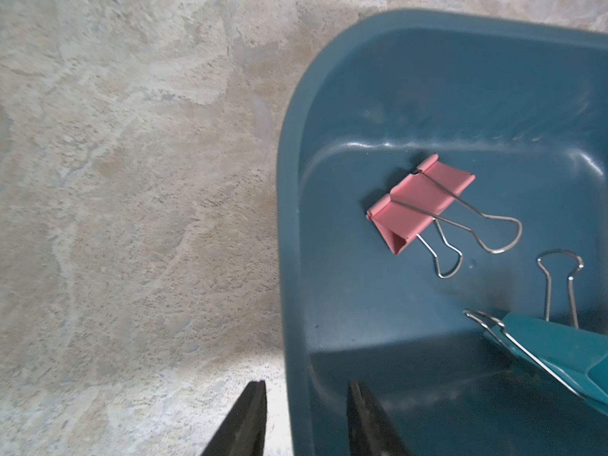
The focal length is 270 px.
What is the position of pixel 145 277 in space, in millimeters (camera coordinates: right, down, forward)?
(-68, 20, 119)

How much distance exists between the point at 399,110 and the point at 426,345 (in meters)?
0.110

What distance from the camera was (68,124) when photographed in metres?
0.115

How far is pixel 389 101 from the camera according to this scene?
11.3 cm

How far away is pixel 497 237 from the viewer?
145 mm

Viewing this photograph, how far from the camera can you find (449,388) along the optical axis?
13.0 cm

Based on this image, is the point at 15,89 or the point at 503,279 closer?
the point at 15,89

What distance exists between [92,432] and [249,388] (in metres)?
0.080

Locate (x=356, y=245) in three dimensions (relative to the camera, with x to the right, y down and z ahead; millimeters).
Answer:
(26, 8, 129)

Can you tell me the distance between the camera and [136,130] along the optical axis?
0.119 metres

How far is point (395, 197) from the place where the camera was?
0.438 ft

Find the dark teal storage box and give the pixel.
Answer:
(289, 196)

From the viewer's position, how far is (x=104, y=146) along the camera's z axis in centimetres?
11.7

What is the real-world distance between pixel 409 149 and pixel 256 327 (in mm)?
112

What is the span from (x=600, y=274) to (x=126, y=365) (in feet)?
0.870

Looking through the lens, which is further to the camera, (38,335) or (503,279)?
(503,279)

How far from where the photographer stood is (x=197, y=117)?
0.124 m

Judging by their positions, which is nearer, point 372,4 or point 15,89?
point 15,89
